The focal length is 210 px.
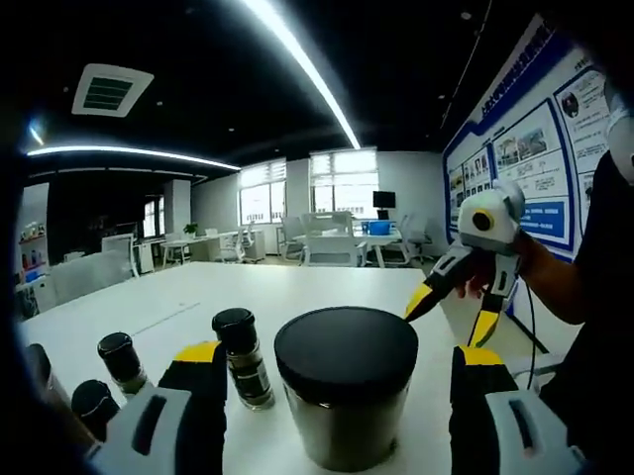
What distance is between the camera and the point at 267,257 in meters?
4.473

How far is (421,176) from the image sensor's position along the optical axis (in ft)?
13.408

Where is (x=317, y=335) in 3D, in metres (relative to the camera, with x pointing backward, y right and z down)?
(-0.120, -0.009, 0.051)

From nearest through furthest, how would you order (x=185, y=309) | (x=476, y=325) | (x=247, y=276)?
(x=476, y=325) < (x=185, y=309) < (x=247, y=276)

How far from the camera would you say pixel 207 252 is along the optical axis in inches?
141.86

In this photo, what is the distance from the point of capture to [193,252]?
11.736 ft

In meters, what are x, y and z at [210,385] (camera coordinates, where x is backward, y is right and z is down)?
(-0.062, -0.050, 0.054)

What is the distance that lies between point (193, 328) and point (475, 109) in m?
3.450

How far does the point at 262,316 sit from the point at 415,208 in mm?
4412

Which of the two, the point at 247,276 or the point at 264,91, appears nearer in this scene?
the point at 247,276

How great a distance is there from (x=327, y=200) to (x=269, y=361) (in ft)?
14.916

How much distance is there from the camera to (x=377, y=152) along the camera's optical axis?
4205 millimetres

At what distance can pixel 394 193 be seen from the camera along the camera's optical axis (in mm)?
4173

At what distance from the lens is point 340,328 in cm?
12.8

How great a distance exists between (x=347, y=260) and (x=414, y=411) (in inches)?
66.82

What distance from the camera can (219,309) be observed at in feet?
1.390

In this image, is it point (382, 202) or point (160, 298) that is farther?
point (382, 202)
